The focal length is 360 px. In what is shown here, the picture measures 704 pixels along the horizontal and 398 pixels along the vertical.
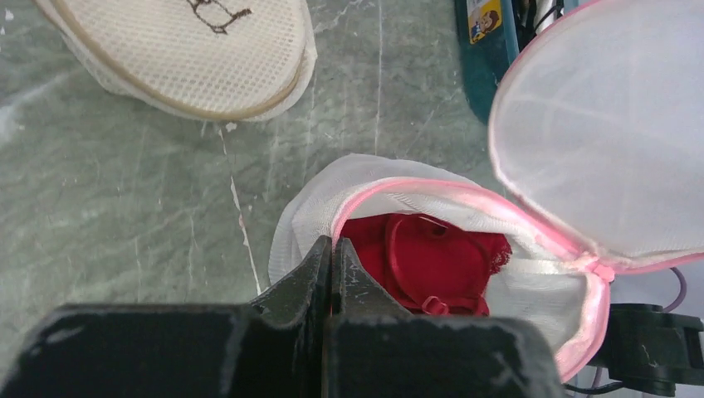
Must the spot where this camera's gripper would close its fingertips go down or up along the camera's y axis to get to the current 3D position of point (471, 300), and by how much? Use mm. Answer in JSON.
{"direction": "down", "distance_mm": 37}

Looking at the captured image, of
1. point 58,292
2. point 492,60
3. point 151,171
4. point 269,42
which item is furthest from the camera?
point 492,60

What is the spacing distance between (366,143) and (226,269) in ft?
0.569

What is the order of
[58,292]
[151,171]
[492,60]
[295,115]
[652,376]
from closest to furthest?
[58,292], [151,171], [295,115], [652,376], [492,60]

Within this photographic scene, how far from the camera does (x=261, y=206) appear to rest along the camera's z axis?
263mm

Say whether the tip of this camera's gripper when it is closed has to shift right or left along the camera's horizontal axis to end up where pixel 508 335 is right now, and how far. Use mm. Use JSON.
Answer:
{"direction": "right", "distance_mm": 21}

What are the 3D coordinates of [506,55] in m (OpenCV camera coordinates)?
(0.171, -0.161, 0.394)

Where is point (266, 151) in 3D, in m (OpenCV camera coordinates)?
(-0.064, -0.038, 0.274)

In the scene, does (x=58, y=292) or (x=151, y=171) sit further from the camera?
(x=151, y=171)

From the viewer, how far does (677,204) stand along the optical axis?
0.178 meters

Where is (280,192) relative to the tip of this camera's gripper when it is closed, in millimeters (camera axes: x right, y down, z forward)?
(-48, -24, 125)

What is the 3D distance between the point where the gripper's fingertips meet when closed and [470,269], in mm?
94

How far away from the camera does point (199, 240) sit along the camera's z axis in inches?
9.12

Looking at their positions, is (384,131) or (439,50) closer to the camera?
(384,131)

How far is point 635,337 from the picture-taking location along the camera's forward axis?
36.6 cm

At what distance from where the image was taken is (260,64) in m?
0.241

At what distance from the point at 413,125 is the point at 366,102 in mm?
67

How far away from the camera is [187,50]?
213 mm

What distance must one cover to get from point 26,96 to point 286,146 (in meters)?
0.157

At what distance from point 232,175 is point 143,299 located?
0.097 meters

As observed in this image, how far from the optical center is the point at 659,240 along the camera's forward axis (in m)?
0.187

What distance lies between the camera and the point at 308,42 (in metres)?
0.301

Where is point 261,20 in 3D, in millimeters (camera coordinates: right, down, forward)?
(-63, -128, 251)

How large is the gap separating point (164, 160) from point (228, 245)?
0.225 ft

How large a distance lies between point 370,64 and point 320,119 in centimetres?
10.0

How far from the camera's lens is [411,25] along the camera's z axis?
423mm
